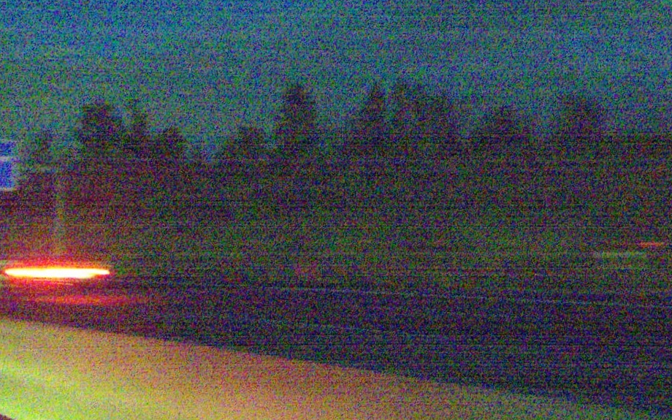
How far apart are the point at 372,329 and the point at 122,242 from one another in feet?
146

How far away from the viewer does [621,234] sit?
87.9 feet

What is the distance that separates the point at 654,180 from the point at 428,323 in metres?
18.9

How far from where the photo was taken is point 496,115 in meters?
54.4

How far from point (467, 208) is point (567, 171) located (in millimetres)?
5092

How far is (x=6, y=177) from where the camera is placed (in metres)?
54.6

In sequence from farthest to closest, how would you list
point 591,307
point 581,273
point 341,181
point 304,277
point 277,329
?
1. point 341,181
2. point 304,277
3. point 581,273
4. point 591,307
5. point 277,329

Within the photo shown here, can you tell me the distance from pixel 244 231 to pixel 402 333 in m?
33.5

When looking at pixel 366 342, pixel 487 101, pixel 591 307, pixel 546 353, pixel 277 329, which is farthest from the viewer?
pixel 487 101

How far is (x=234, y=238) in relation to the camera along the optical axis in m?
45.2

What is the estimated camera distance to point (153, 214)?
58487 millimetres

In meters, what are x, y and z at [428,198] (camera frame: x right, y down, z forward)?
(4.81, -0.59, 37.44)

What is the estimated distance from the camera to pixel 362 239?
36791 millimetres

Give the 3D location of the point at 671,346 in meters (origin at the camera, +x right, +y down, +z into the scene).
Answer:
(4.97, 1.97, 10.26)

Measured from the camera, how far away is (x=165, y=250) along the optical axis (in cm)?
4912

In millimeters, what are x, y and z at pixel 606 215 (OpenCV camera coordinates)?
(10928, 185, 28423)

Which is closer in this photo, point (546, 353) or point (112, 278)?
point (546, 353)

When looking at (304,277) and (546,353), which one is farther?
(304,277)

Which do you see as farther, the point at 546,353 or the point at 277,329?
the point at 277,329

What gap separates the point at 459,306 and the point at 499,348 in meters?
7.69

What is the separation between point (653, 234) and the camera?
85.0 feet

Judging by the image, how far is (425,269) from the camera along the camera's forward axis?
1065 inches

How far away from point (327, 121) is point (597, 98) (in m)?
29.5
